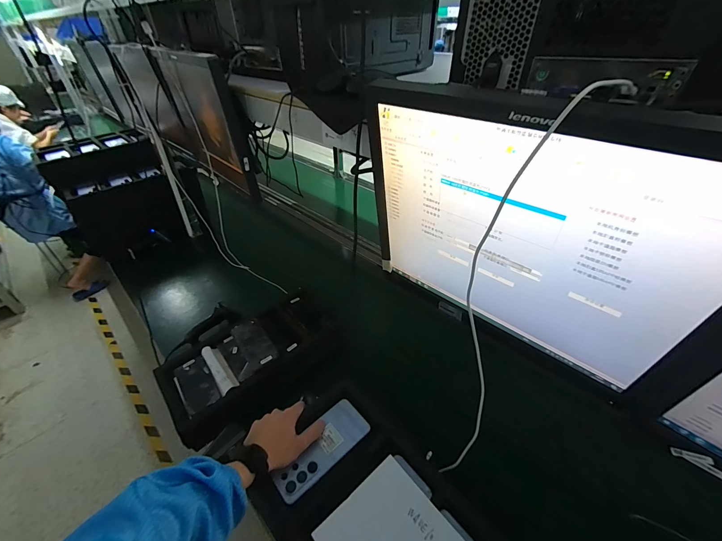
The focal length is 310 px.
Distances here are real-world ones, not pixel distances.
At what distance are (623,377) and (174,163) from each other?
1.583 metres

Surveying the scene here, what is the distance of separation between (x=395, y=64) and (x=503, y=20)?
1.326 ft

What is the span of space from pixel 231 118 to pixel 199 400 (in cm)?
66.9

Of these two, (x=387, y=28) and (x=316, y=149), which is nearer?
(x=387, y=28)

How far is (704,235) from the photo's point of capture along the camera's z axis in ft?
0.745

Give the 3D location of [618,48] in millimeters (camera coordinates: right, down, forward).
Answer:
(294, -254, 355)

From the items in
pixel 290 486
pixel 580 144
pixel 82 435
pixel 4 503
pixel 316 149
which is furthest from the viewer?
pixel 316 149

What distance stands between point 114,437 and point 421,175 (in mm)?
1789

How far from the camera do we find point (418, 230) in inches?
17.07

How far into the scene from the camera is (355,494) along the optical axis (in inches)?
17.52

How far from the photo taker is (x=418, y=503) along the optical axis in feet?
1.427

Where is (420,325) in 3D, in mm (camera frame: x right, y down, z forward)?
(136, 125, 705)

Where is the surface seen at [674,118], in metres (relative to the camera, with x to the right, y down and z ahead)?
(0.212, -0.103, 0.210)

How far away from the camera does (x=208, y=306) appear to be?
1135mm

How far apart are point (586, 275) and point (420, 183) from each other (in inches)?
7.87

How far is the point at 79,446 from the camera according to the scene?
1360 mm

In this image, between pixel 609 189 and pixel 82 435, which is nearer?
pixel 609 189

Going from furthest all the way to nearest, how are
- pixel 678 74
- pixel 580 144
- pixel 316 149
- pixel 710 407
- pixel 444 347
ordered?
1. pixel 316 149
2. pixel 444 347
3. pixel 678 74
4. pixel 710 407
5. pixel 580 144

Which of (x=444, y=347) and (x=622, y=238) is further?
(x=444, y=347)

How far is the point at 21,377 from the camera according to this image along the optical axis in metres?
1.654

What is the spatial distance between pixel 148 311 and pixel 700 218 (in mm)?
1363

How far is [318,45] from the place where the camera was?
603 millimetres

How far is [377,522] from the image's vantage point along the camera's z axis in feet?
1.387
